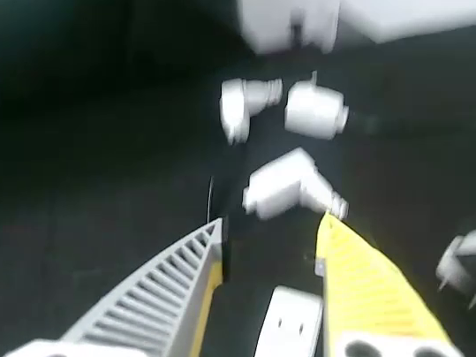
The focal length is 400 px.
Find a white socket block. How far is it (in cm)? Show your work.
Pixel: (285, 331)
Opposite edges: (261, 328), (316, 342)
Size in the image = √((316 − 261)² + (342 − 328)²) = 57 px
Real size ≈ 3.1 cm
Distance = focal length × real size / size in the image = 400 × 3.1 / 57 = 21.8 cm
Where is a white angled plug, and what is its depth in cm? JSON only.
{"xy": [283, 190], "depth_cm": 29.5}
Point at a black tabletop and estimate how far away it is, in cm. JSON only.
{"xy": [81, 179], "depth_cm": 33.1}
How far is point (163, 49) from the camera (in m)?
0.438
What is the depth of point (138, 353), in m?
0.070
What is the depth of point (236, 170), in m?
0.323
